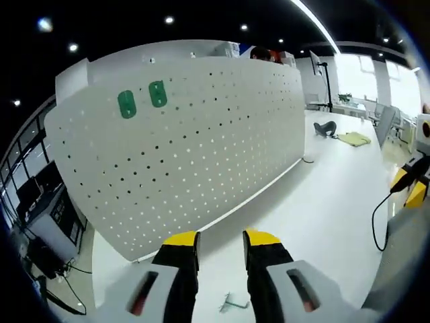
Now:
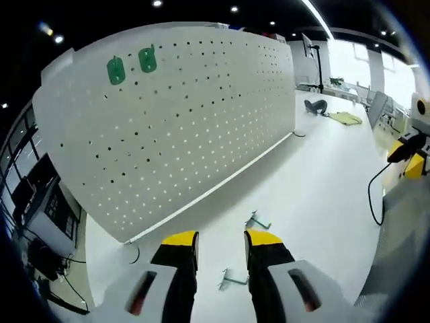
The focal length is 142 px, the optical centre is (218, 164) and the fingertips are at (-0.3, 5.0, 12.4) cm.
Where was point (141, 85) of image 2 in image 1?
[152, 119]
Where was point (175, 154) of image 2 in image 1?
[186, 187]
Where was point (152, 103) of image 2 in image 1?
[163, 137]
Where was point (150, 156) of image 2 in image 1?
[161, 188]
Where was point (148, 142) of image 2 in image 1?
[160, 175]
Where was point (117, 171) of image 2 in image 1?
[130, 200]
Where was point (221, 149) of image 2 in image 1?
[230, 181]
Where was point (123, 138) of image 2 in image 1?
[136, 170]
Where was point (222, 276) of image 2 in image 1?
[224, 299]
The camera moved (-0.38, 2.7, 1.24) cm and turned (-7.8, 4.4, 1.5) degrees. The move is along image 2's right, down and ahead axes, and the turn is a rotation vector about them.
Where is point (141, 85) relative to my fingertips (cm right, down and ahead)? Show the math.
In image 1: (152, 119)
Lens distortion: too large to triangulate
Estimated depth: about 16.9 cm
Right of the camera: about -11.8 cm
Down from the camera: about -12.1 cm
Offset = (right, down, depth) - fingertips = (-11.8, -12.1, 16.9) - (-0.3, 5.0, 12.4) = (-11.5, -17.1, 4.5) cm
Between the fingers? no
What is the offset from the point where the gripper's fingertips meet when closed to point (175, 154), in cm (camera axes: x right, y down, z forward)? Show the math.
In image 1: (186, 187)
Lens distortion: small
Corrected for the turn = (186, 187) rotated by (7.8, -4.4, -1.5) degrees = (175, 169)
Shift in y = 169 - 154 = 15 px
Pixels from centre = 169 - 164 = 5 px
Depth = (focal length * move down - pixels from centre * move ahead) / shift = (142 * 2.7 - 5 * 1.24) / 15 = (383.4 - 6.2) / 15 = 377.2 / 15 = 25.1 cm
Right of the camera: about -7.9 cm
Down from the camera: about -1.9 cm
Offset = (right, down, depth) - fingertips = (-7.9, -1.9, 25.1) - (-0.3, 5.0, 12.4) = (-7.6, -6.9, 12.7) cm
Between the fingers? no
